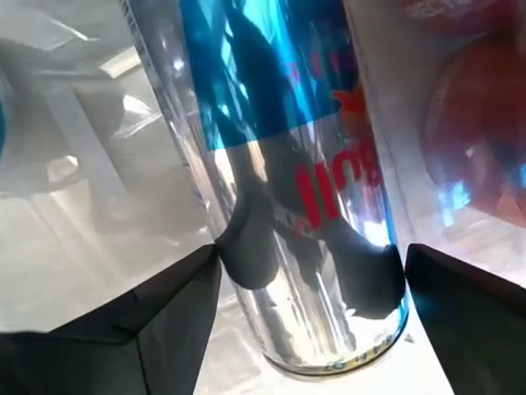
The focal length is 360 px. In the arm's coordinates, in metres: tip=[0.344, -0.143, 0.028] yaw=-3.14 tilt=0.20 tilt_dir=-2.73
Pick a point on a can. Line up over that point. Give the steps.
Can: at (250, 60)
Going straight down, the gripper lands at: (319, 259)
Error right in the image ~ -0.022 m
Error up in the image ~ 0.055 m
Image right, in the arm's axes = (cos(yaw), sin(yaw)) = (cos(-3.14), sin(-3.14)) = (-1.000, -0.002)
Image up, in the arm's axes = (-sin(yaw), cos(yaw)) = (0.002, -1.000)
Move = error right * image right + error up * image up = -0.022 * (-1.000, -0.002) + 0.055 * (0.002, -1.000) = (0.022, -0.055) m
Goal = tip + move = (0.344, -0.143) + (0.022, -0.055) = (0.366, -0.198) m
Length of the move = sqrt(0.022**2 + (-0.055)**2) = 0.059 m
Lined up before the move (within 0.02 m)? 0.059 >= 0.02, so no
